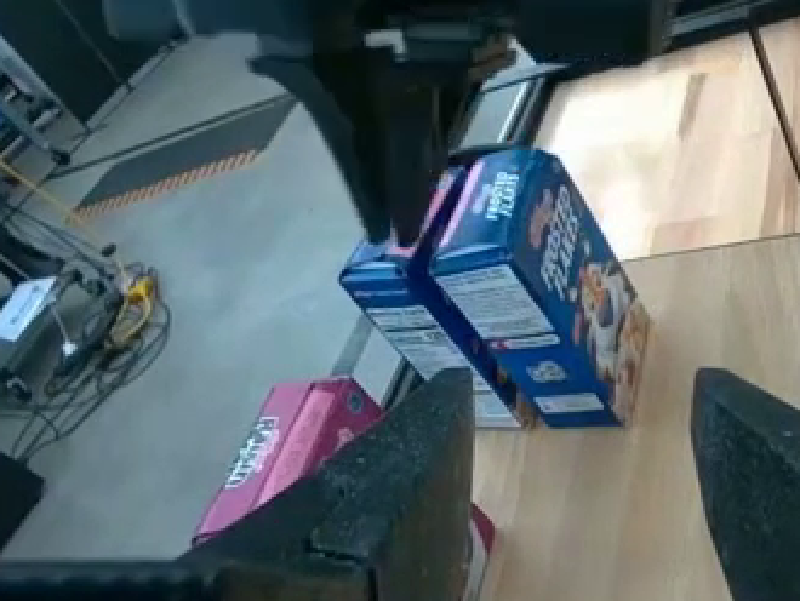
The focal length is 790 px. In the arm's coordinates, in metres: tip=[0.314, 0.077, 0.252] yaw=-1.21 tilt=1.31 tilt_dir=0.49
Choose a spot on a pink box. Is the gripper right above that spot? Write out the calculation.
Pink box: at (321, 413)
Spot straight below the gripper: below the picture
Gap right in the picture ≈ -0.135 m
Gap up in the picture ≈ 0.126 m
Picture right, in the arm's axes = (cos(yaw), sin(yaw)) = (cos(-1.21), sin(-1.21)) = (0.353, -0.936)
Picture up, in the arm's axes = (-sin(yaw), cos(yaw)) = (0.936, 0.353)
Move = gap right × picture right + gap up × picture up = -0.135 × (0.353, -0.936) + 0.126 × (0.936, 0.353) = (0.070, 0.171) m
Goal = tip + move = (0.314, 0.077) + (0.070, 0.171) = (0.384, 0.248) m
Length of the move = √(0.070² + 0.171²) = 0.185 m
Lined up (within 0.02 m)? 0.185 ≥ 0.02, so no
